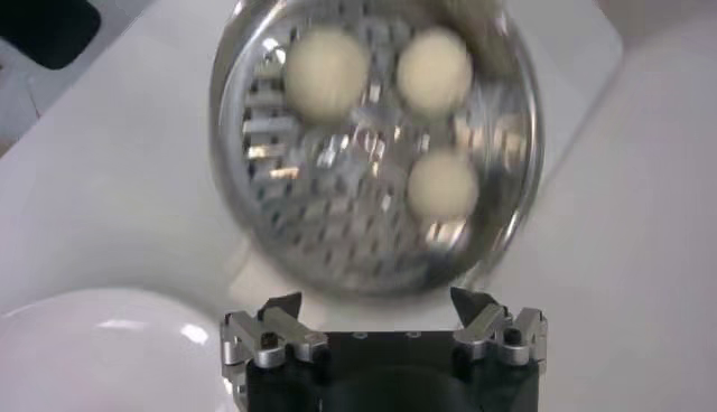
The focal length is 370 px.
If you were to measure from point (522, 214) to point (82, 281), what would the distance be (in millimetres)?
473

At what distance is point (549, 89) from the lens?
630 millimetres

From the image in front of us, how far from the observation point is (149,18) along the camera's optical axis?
42.1 cm

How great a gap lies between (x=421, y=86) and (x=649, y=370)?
366 millimetres

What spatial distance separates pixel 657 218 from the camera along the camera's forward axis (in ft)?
1.537

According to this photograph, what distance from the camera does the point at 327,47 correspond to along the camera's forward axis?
0.299 metres

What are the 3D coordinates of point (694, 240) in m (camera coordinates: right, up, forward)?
(0.382, -0.031, 0.420)

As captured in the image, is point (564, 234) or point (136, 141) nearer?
point (136, 141)

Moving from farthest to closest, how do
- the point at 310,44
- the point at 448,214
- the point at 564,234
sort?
1. the point at 564,234
2. the point at 448,214
3. the point at 310,44

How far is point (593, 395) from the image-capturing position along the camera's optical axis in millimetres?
393

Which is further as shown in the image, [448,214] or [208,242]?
[208,242]

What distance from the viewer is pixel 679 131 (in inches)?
20.56

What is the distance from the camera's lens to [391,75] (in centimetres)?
34.5

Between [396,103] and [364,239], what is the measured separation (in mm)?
132

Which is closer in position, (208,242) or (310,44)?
(310,44)

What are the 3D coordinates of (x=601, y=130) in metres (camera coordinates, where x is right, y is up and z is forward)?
(0.416, 0.143, 0.636)

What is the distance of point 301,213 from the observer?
32.8 cm

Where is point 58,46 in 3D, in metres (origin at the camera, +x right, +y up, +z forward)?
(-0.660, 0.363, 0.797)

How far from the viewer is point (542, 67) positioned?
0.623m

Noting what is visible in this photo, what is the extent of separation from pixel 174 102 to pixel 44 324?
27.7 centimetres

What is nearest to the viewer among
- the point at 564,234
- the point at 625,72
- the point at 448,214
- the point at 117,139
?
the point at 448,214

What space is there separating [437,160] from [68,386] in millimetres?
468

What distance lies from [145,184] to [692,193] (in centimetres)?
66.4
